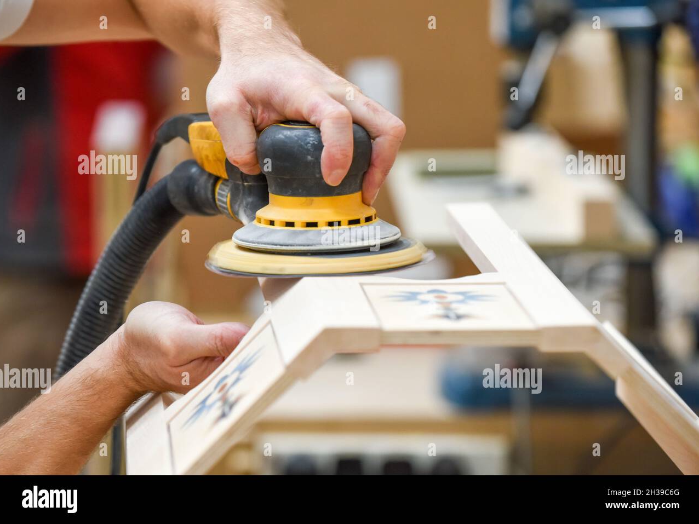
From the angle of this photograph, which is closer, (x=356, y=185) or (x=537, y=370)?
(x=356, y=185)

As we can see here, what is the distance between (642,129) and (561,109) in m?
0.48

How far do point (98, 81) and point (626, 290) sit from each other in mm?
2019

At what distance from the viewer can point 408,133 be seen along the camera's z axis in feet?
9.50

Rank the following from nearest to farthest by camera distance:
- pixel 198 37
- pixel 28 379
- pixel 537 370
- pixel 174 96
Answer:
pixel 198 37 < pixel 537 370 < pixel 28 379 < pixel 174 96

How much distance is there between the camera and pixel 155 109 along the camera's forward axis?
3517 millimetres

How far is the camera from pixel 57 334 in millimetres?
3414

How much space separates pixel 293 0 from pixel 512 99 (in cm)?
79

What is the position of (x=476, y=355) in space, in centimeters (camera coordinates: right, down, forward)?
(38, 28, 251)

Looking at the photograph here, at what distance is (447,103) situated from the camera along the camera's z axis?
9.48 feet

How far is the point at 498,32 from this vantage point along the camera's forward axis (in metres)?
2.73

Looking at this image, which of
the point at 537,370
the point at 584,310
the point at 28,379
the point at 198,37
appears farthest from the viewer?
the point at 28,379

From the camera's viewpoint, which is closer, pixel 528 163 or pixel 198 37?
pixel 198 37

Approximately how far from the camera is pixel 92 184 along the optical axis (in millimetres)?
3138

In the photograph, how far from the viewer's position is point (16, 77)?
310cm

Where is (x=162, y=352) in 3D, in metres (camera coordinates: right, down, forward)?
(-0.15, 0.07, 0.68)

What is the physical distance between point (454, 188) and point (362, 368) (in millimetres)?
633

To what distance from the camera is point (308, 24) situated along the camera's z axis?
2824 mm

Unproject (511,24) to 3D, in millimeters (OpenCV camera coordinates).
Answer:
(492, -720, 2560)

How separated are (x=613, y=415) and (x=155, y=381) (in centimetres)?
209

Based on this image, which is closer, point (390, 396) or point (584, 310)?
point (584, 310)

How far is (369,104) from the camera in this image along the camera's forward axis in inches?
27.7
